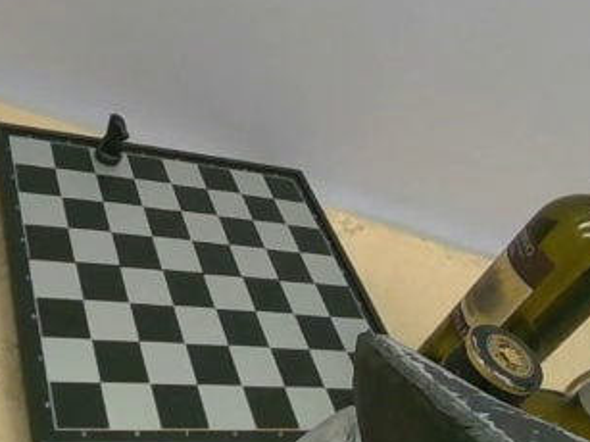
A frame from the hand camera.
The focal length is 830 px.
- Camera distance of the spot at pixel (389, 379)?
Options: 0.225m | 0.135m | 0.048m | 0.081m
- 0.135m
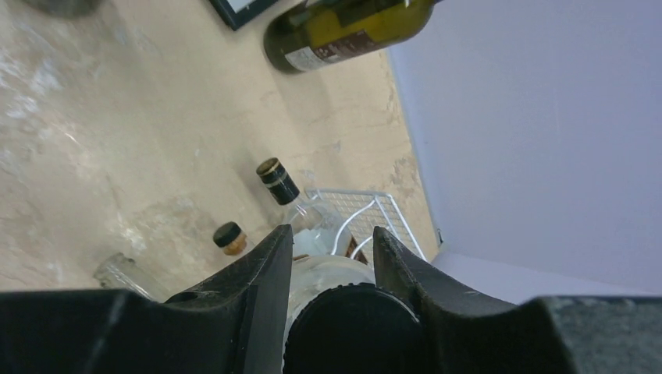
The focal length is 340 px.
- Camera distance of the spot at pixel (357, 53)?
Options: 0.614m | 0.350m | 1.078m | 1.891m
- 0.350m
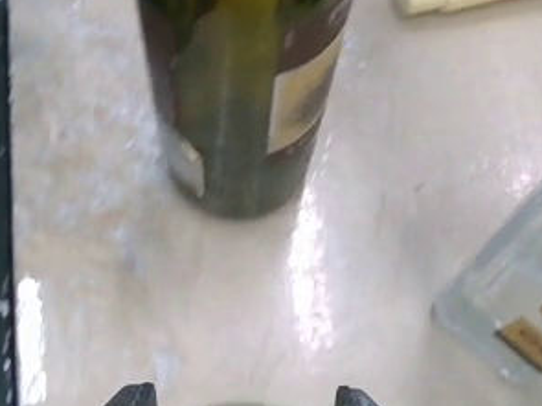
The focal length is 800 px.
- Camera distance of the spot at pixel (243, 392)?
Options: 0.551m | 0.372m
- 0.372m
